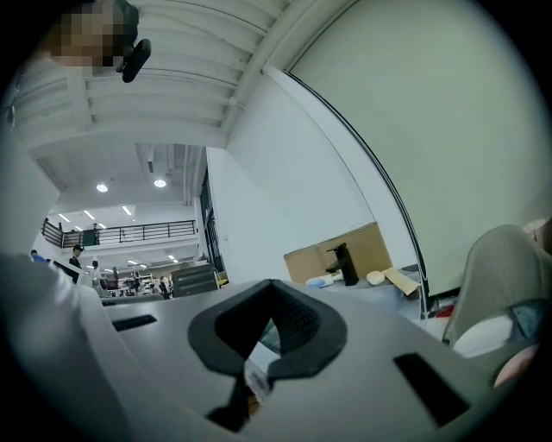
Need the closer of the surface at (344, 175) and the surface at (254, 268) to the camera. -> The surface at (344, 175)
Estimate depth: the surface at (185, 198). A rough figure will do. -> Approximately 5323 mm
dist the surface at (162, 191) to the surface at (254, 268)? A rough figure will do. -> Approximately 5925 mm
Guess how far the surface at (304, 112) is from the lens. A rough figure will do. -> Approximately 667 mm
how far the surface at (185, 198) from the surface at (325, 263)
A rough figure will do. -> Approximately 6590 mm
